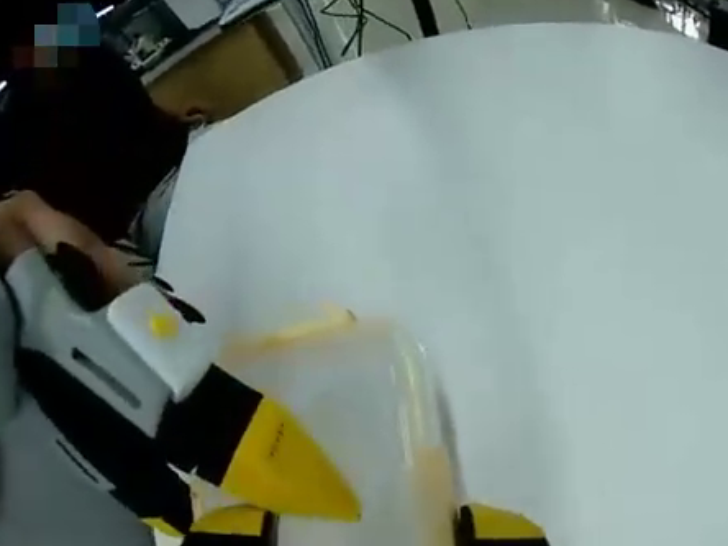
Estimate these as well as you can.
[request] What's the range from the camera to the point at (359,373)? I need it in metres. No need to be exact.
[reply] 0.20
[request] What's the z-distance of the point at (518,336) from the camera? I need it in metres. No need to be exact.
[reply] 0.18
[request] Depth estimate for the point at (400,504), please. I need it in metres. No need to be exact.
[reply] 0.15
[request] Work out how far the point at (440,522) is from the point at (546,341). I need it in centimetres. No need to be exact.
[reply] 12
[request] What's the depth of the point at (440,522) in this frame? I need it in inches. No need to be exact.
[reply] 6
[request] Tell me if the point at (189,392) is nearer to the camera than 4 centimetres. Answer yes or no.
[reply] No.
